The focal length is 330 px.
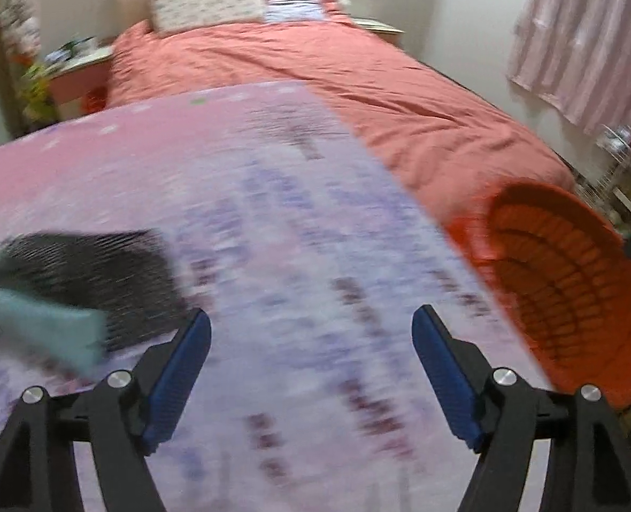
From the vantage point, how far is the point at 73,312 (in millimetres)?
140

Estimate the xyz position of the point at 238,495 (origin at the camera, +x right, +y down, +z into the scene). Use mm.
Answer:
(-35, 112, 119)

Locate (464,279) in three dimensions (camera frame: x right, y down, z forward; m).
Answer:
(0.104, 0.018, 0.212)

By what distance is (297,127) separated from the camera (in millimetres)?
311

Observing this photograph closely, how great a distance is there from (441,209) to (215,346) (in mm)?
595

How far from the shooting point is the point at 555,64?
1493 millimetres

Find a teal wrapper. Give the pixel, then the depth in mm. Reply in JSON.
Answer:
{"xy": [39, 317], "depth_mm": 130}

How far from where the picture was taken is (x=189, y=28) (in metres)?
1.370

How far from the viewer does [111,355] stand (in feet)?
0.490

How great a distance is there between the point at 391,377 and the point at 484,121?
1.121 metres

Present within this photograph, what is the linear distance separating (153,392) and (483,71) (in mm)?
2924

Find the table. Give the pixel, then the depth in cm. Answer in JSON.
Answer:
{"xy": [293, 214], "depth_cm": 23.2}

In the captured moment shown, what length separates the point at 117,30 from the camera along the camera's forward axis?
1365mm

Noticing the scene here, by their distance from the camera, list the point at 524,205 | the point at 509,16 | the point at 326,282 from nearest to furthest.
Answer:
the point at 326,282, the point at 524,205, the point at 509,16

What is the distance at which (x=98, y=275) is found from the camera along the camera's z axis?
16.5cm

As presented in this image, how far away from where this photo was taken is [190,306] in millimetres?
177

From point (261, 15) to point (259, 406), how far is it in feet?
6.717

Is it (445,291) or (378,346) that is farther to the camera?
(445,291)

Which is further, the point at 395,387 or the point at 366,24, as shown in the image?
the point at 366,24
